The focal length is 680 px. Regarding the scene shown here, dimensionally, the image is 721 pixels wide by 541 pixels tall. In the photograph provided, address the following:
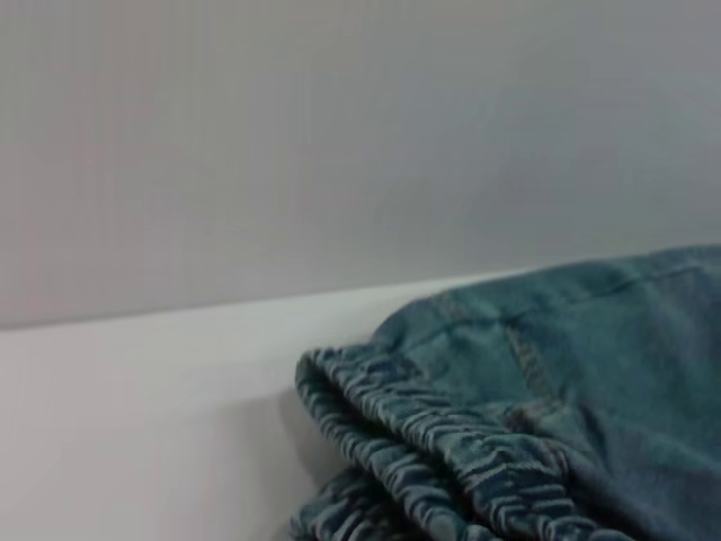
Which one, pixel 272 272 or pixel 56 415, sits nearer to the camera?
pixel 56 415

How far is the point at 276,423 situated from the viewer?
27.8 cm

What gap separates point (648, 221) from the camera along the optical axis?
0.42 meters

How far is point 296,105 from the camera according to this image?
28.7cm

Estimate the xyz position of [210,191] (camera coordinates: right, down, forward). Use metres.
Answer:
(-0.062, -0.036, 0.299)

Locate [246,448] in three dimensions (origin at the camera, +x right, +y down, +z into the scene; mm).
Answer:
(-41, 68, 266)

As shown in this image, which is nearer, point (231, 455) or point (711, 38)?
point (231, 455)

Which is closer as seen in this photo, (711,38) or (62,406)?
(62,406)

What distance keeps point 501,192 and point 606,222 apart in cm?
8.7

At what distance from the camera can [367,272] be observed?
36.5 cm

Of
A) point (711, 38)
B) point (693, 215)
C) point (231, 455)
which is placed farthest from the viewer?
point (693, 215)

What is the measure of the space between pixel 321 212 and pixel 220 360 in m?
0.09

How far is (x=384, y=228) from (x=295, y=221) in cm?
5.0

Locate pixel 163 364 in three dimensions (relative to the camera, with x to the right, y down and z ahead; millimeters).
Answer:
(-80, 39, 293)

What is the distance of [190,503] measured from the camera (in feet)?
0.80

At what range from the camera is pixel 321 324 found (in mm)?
334

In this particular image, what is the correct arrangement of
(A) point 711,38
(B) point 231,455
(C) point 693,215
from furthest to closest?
1. (C) point 693,215
2. (A) point 711,38
3. (B) point 231,455

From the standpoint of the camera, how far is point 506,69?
311 millimetres

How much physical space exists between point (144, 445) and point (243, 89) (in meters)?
0.14

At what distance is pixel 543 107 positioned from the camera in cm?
33.4

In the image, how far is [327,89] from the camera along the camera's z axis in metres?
0.29

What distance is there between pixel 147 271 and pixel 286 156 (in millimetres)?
82

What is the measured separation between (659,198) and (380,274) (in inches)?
7.08
